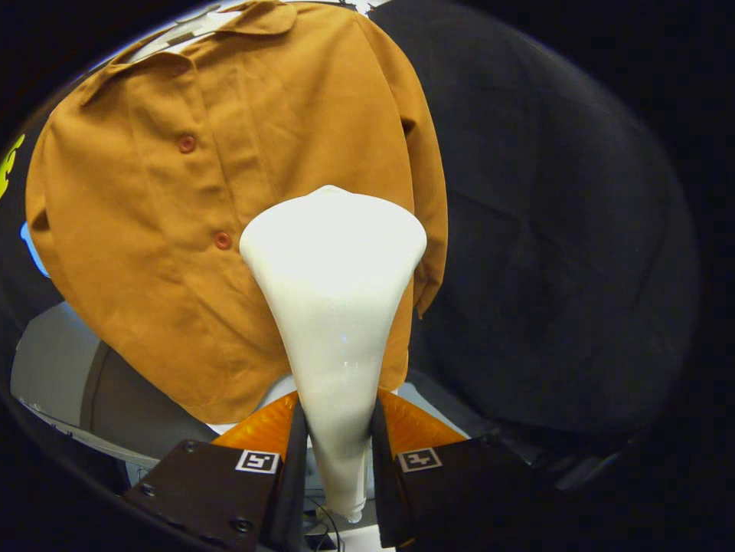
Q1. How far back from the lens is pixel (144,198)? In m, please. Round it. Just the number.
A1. 0.13

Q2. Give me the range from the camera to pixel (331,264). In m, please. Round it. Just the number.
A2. 0.11

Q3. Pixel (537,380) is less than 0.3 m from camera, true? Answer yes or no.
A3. No.

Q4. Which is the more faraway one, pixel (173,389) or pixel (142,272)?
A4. pixel (173,389)

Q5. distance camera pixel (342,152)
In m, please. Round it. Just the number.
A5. 0.18

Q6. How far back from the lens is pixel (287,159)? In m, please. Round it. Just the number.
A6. 0.17

